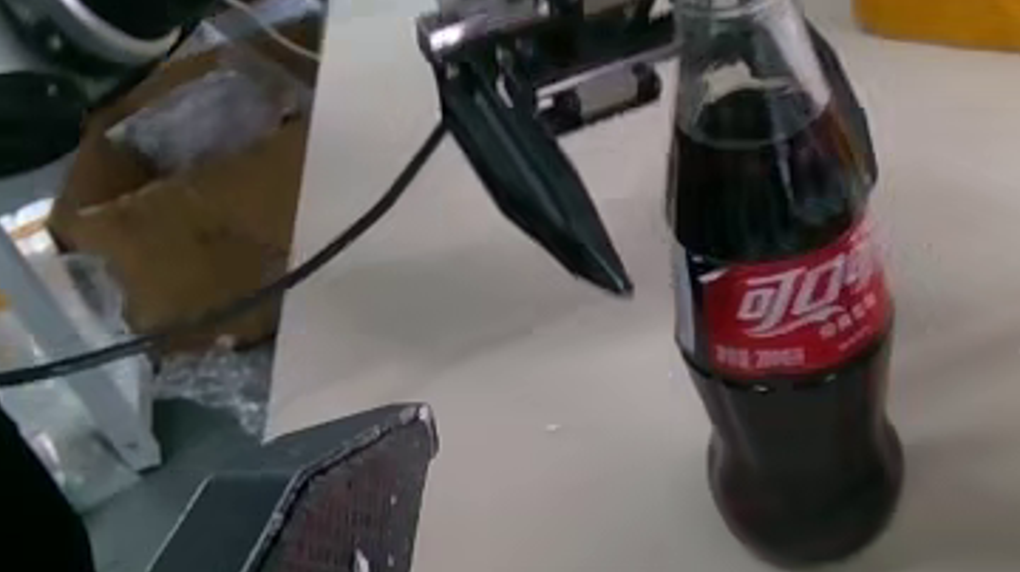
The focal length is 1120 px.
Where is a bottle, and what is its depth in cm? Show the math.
Position in the image: (786, 315)
Opposite edges: (676, 236), (868, 221)
Apparent size = √((868 - 676)² + (236 - 221)²) = 193 px
True size ≈ 4.4 cm
Distance from the camera = focal length · true size / apparent size = 1120 · 4.4 / 193 = 25.5 cm
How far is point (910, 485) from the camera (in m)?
0.328
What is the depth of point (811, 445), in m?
0.279
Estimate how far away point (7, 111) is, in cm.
35.7
